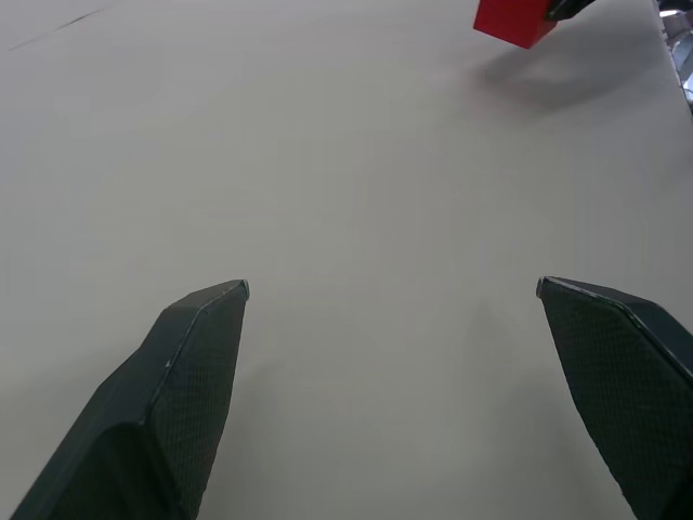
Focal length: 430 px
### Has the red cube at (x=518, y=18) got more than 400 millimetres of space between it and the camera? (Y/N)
N.

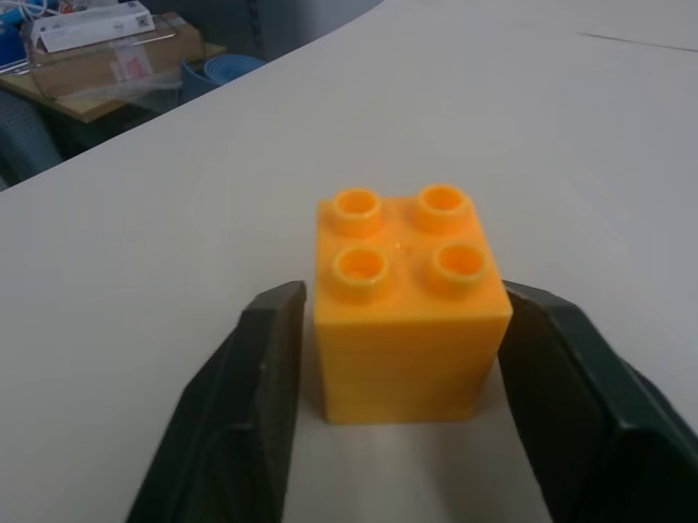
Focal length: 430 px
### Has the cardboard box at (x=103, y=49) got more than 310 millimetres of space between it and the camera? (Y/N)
Y.

